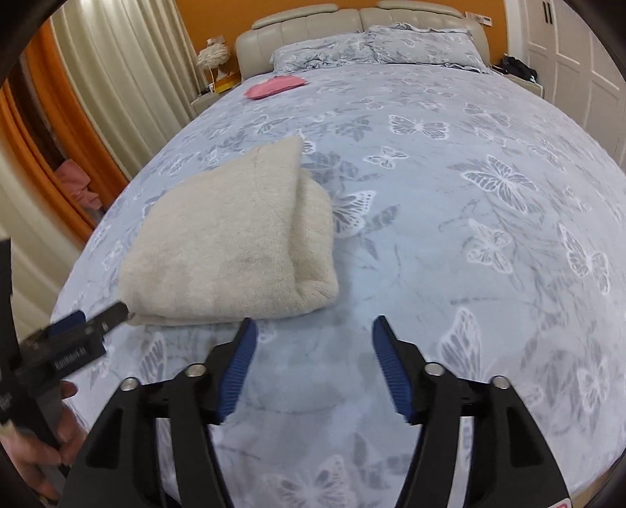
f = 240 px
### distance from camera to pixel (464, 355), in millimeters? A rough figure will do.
The camera is 163 mm from pixel (464, 355).

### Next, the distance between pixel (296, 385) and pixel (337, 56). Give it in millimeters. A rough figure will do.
Around 1481 mm.

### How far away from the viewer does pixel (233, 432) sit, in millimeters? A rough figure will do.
Roughly 163 mm.

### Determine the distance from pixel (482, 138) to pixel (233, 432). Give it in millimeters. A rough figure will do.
587 mm

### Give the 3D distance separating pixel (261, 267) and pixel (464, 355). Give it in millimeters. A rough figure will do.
182 mm

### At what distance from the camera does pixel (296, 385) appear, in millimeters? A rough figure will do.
About 183 mm.

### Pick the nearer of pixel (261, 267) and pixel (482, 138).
Pixel (261, 267) sits closer.

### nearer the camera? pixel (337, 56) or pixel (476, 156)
Pixel (476, 156) is closer.

